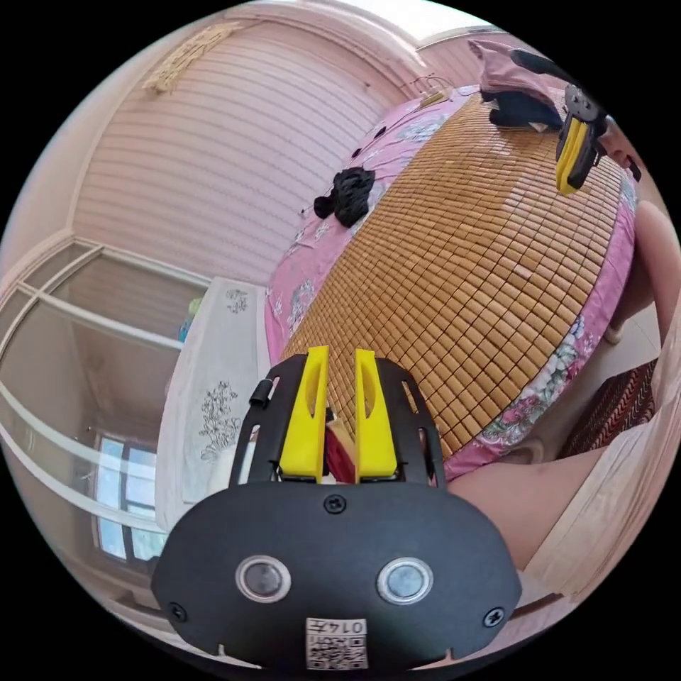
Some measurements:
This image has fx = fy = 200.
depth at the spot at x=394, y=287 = 51.1 centimeters
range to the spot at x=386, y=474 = 6.1 centimeters
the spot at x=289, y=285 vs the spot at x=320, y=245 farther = the spot at x=289, y=285
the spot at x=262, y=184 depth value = 117.1 centimeters
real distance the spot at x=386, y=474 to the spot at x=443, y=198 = 66.5 centimeters
